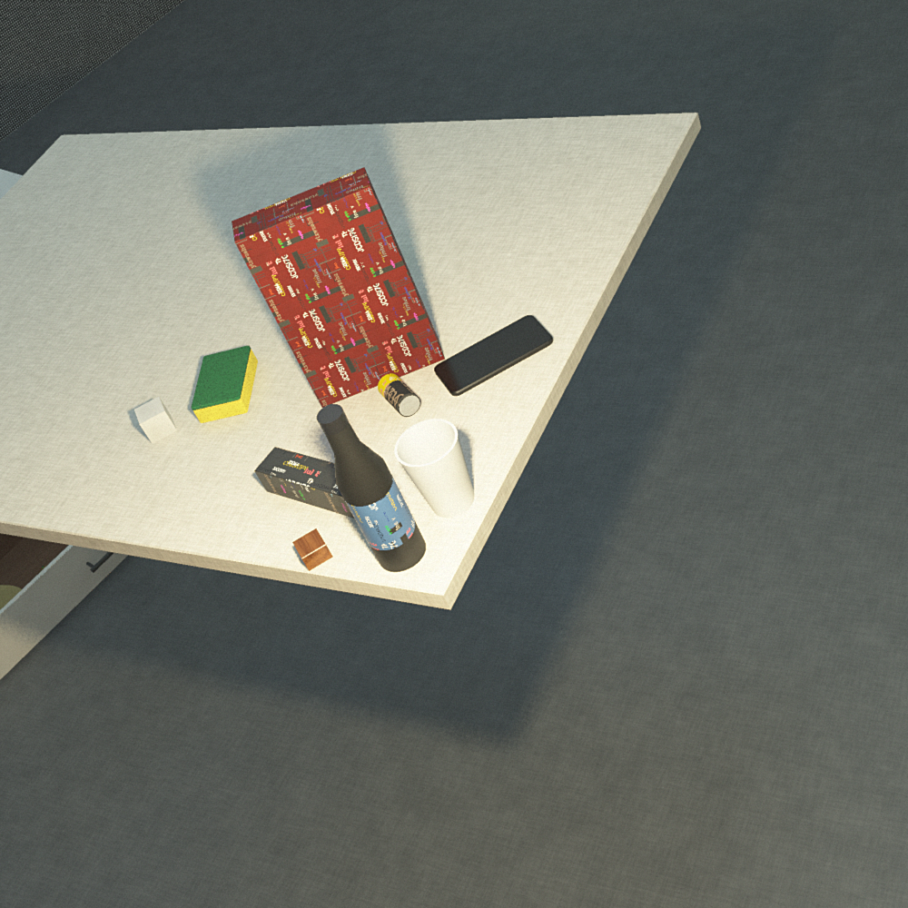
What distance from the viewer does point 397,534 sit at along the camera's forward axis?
62.35 inches

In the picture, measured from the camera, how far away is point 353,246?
173.6cm

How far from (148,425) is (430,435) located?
48.7 cm

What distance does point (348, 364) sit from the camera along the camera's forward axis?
6.064 ft

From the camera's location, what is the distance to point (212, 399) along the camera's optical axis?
6.312 feet

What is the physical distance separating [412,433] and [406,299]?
238 millimetres

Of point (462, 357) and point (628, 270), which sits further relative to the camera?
point (628, 270)

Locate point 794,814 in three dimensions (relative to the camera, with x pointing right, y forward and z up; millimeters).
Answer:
(535, 2200, -567)

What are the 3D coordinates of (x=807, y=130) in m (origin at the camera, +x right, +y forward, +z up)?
(0.880, 3.477, 0.805)

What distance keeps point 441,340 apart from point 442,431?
0.29 m

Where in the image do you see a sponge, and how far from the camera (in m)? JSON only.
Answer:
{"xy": [224, 384], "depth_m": 1.941}

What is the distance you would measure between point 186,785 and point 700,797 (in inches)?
38.46

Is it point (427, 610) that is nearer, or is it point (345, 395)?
point (345, 395)

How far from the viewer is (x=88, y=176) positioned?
8.543ft

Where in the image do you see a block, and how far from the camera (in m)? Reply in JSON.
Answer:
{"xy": [312, 549], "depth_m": 1.660}

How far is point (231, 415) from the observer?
1.93 metres

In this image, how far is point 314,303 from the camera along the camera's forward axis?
5.832 feet

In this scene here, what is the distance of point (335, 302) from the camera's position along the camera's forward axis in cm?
178.3

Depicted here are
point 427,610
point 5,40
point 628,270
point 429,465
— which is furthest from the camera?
point 5,40
